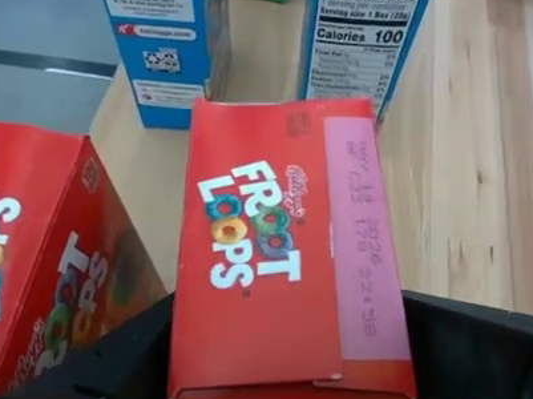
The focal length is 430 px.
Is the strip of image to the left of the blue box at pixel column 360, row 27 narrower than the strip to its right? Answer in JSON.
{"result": "no"}
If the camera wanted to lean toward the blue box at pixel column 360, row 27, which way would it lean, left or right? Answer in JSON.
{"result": "right"}
